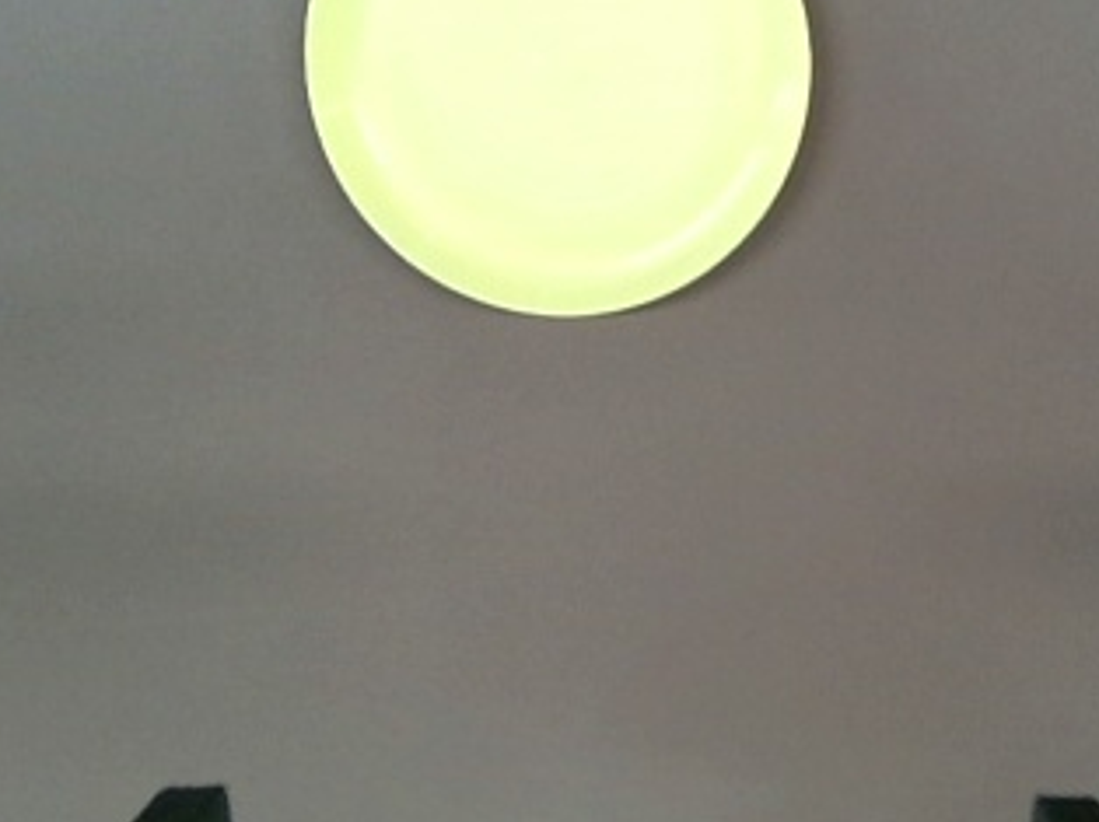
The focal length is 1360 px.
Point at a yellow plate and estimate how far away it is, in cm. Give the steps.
Location: (561, 54)
Edges: (306, 57), (810, 57)
Size in pixels = 810 - 306 = 504 px
Real size ≈ 18.5 cm
Depth = focal length * real size / size in pixels = 1360 * 18.5 / 504 = 49.9 cm
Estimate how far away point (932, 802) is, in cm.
57.1
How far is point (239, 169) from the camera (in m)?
0.520
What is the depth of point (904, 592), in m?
0.549
